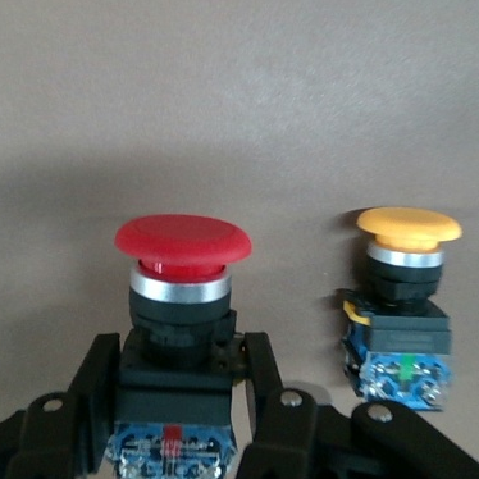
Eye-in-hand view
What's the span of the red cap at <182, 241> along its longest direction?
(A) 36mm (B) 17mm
A
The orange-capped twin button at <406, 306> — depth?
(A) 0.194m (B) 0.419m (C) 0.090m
A
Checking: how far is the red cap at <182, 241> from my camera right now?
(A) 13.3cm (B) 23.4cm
A
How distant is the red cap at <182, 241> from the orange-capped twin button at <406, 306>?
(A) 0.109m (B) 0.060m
A
